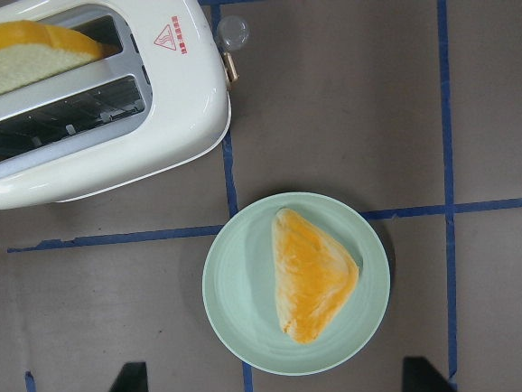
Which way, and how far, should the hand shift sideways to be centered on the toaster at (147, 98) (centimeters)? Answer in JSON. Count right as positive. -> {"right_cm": -7.7}
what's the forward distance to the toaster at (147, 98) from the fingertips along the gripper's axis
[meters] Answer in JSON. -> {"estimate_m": 0.140}
